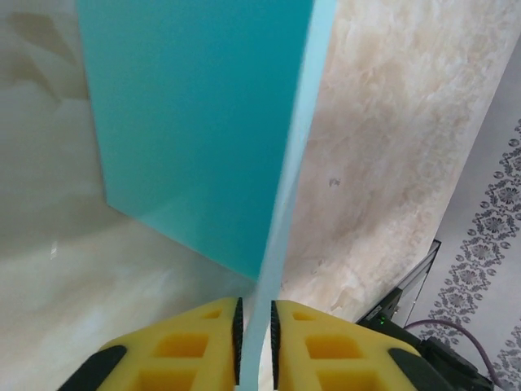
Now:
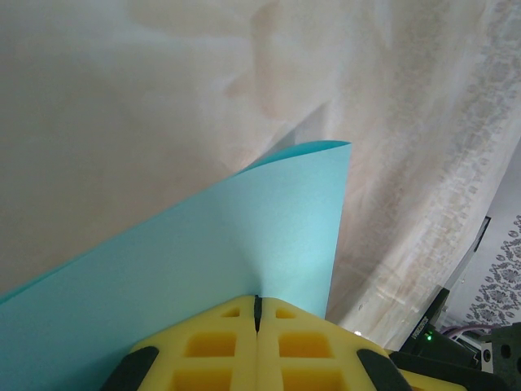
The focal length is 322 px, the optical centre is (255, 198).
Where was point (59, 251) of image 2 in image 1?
out of view
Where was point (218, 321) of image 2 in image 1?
on the gripper
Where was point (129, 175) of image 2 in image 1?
out of view
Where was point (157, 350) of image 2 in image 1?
on the gripper
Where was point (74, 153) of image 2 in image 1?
out of view
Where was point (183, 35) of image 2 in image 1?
out of view
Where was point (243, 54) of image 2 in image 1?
out of view
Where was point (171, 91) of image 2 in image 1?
out of view
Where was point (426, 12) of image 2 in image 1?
out of view
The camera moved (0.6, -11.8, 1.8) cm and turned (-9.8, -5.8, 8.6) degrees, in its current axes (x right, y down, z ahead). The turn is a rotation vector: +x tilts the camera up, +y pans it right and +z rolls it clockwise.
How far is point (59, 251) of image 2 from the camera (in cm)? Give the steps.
In image 1: out of view, so can't triangulate
Depth ≈ 4.9 cm
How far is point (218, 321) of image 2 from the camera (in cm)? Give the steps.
In image 1: it moves with the camera, so can't triangulate
Depth ≈ 7.5 cm
